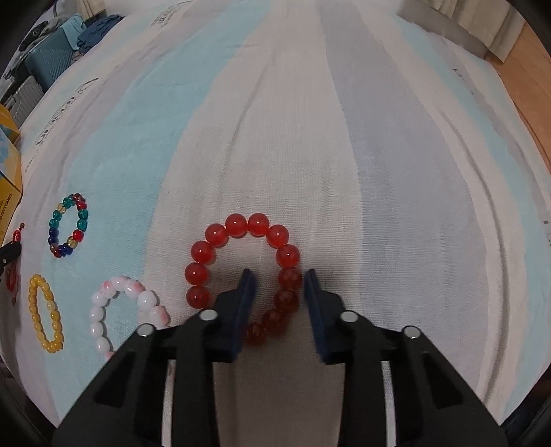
(1) Estimate the true distance between the spot at (157,88) and the spot at (238,45). (in meters)
Solution: 0.167
(2) Kindly provide the distance between the spot at (191,220) and the spot at (333,209). (in meters)
Solution: 0.094
(3) Could you check which is nearer to the camera, the spot at (157,88) or the spot at (218,216)?
Solution: spot at (218,216)
(4) Order the spot at (238,45) and the spot at (191,220) by distance to the camera: which is closest?
Solution: spot at (191,220)
(5) Which of the two, the spot at (406,290) or the spot at (282,401), is further from the camera?
Solution: spot at (406,290)
(6) Measure the spot at (282,401) to the spot at (218,216), straight line. (in meters)
Solution: 0.123
(7) What distance separates the spot at (333,209) from the camera in meters?
Solution: 0.139
